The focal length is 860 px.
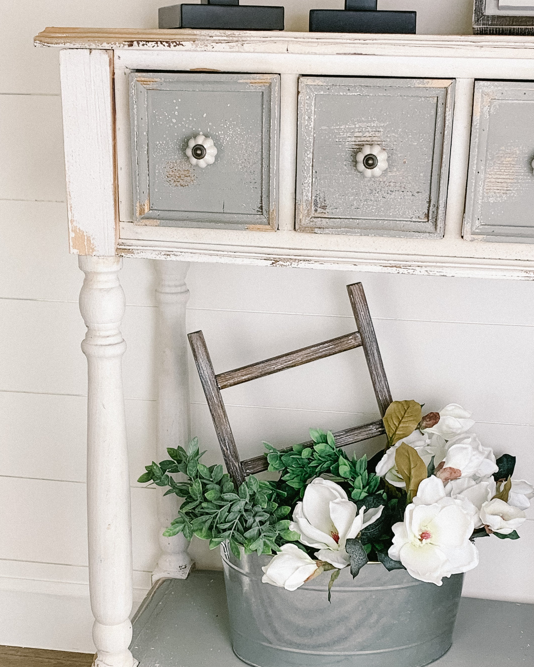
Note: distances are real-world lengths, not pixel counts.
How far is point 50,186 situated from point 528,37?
77 cm

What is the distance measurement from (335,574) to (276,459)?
0.19 meters

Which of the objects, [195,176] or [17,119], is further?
[17,119]

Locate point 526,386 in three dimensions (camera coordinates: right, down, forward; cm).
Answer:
(39, 8, 130)

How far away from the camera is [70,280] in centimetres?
139

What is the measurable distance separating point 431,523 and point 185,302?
531mm

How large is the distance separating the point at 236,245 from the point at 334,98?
0.19 metres

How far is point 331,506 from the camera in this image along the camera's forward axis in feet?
3.50

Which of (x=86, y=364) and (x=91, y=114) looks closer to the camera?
(x=91, y=114)

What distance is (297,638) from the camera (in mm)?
1147

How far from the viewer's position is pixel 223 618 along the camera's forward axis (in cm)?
129

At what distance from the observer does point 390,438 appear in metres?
1.21

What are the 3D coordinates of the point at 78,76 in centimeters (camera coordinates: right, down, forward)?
(-21, -28, 96)

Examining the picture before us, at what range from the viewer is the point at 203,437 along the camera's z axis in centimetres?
142

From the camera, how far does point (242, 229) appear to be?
0.97 m

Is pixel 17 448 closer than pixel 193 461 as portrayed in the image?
No

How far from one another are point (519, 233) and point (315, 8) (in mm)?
472

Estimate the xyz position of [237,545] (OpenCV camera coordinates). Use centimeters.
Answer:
(-4, 28, 111)

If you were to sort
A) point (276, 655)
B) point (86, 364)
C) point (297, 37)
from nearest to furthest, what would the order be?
point (297, 37)
point (276, 655)
point (86, 364)

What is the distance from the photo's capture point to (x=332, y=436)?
121 centimetres

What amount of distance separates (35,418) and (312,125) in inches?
30.3

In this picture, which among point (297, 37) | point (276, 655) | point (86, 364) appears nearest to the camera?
point (297, 37)

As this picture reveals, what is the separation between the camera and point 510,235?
927 millimetres
